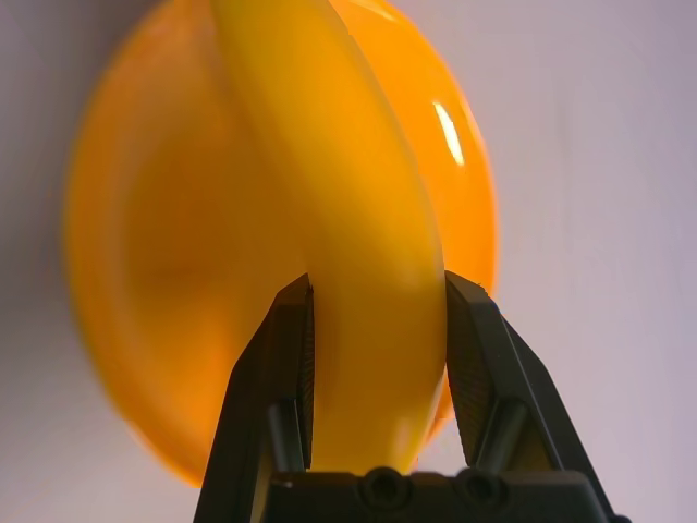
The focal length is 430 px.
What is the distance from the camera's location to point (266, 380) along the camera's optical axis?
8.3cm

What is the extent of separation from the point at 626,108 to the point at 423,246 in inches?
15.90

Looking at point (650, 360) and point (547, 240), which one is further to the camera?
point (650, 360)

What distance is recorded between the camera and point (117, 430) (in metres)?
0.138

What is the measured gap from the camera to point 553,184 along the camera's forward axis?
313 mm

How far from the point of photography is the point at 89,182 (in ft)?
0.396

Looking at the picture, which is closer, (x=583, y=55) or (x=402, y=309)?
(x=402, y=309)

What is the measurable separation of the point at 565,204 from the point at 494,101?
111mm

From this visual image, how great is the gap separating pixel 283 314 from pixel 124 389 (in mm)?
63

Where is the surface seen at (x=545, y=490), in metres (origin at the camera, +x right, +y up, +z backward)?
(0.029, -0.033, -0.060)

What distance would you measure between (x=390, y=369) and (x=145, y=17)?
0.138 m

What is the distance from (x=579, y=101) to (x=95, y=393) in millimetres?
376

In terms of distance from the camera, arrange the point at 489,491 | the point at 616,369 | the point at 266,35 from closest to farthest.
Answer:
the point at 489,491 < the point at 266,35 < the point at 616,369

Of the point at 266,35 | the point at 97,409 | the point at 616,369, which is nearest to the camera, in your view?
the point at 266,35

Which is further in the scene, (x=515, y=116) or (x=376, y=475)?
(x=515, y=116)

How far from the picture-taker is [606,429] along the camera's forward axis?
37.4 centimetres

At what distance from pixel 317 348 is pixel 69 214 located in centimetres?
8.4

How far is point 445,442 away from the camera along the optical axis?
0.784 feet

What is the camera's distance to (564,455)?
0.071m

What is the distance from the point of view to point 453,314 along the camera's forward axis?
4.33 inches

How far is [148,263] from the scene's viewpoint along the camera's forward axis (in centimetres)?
13.1

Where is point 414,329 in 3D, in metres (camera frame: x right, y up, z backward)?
(0.018, -0.017, -0.108)

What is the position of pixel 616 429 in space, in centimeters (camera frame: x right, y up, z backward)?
(25.1, -15.4, -38.8)
